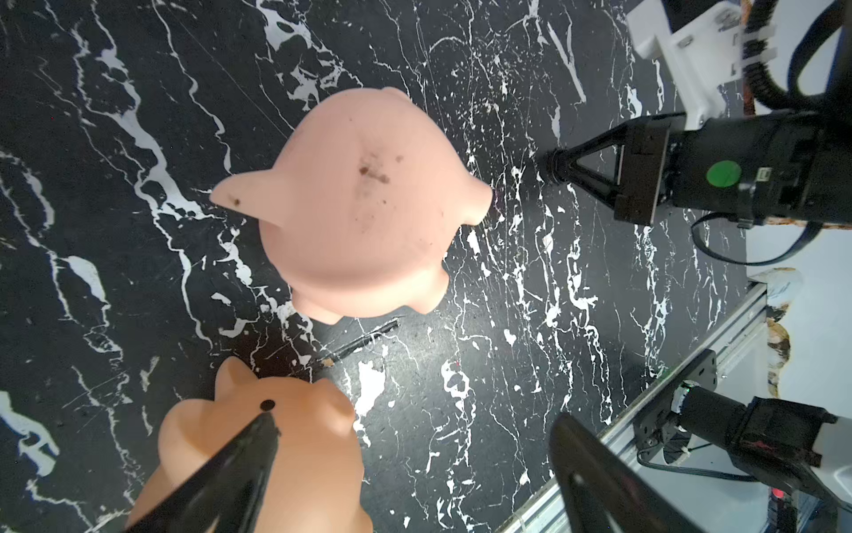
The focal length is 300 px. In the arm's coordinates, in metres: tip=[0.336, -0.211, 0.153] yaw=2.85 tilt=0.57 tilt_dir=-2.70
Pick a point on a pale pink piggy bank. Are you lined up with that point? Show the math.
Pale pink piggy bank: at (368, 193)
Going straight down, the gripper lands at: (335, 318)
Offset right in the image ≈ -0.002 m
Offset up in the image ≈ 0.075 m
Image right, in the arm's axes = (cos(yaw), sin(yaw)) = (cos(2.85), sin(2.85)) = (-0.958, 0.287)
Image up, in the arm's axes = (-sin(yaw), cos(yaw)) = (-0.287, -0.958)
Move = offset right * image right + offset up * image up = -0.002 * (-0.958, 0.287) + 0.075 * (-0.287, -0.958) = (-0.020, -0.072) m
Target = tip + move = (0.336, -0.211) + (-0.020, -0.072) = (0.316, -0.283) m
Distance to move = sqrt((-0.020)^2 + (-0.072)^2) = 0.075 m
Lined up (within 0.02 m)? 0.075 >= 0.02, so no
